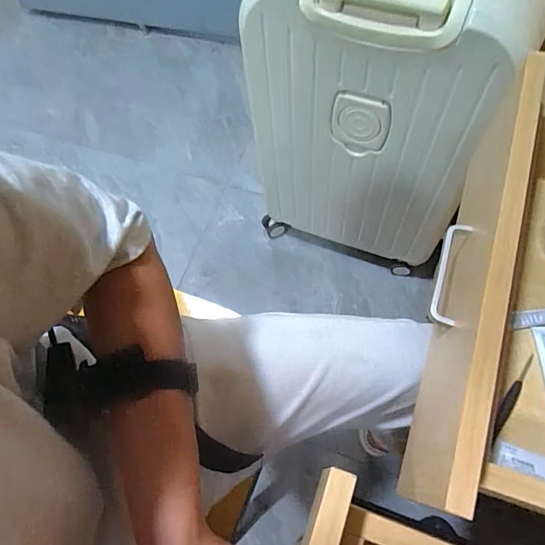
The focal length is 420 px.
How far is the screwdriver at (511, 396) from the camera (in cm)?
38.7
